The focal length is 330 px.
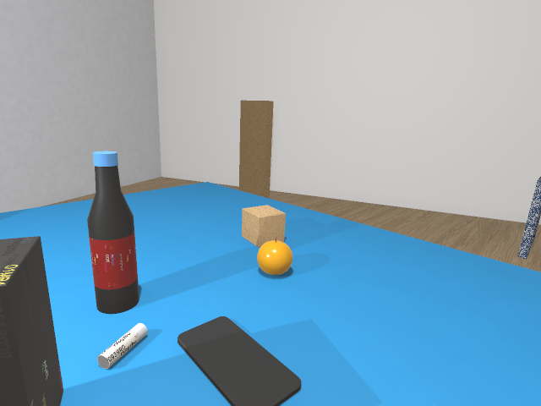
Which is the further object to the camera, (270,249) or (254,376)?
(270,249)

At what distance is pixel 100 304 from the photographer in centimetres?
48.2

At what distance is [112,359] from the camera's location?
38.1 cm

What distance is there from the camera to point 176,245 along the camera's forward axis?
2.402ft

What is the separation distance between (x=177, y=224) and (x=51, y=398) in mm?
575

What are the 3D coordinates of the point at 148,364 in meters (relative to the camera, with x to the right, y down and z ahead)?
(-0.144, 0.191, 0.390)

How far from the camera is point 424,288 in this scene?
596 millimetres

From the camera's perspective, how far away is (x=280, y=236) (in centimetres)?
76.9

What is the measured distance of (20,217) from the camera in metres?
0.864

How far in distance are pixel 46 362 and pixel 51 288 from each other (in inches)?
11.50

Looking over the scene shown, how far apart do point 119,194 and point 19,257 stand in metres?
0.210

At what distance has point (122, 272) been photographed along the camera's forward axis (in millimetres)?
474

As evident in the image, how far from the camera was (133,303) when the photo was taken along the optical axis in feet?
1.640

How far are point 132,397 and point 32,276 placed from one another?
168 millimetres

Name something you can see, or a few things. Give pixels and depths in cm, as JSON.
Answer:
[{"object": "phone", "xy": [238, 364], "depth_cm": 38.5}, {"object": "box", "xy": [263, 224], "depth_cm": 73.3}, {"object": "battery", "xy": [122, 346], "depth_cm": 39.6}, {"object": "bottle", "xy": [112, 239], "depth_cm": 45.4}]

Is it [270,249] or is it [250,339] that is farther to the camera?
[270,249]

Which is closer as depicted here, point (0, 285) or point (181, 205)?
point (0, 285)

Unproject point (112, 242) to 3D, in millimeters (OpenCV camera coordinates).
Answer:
(-217, 54, 455)
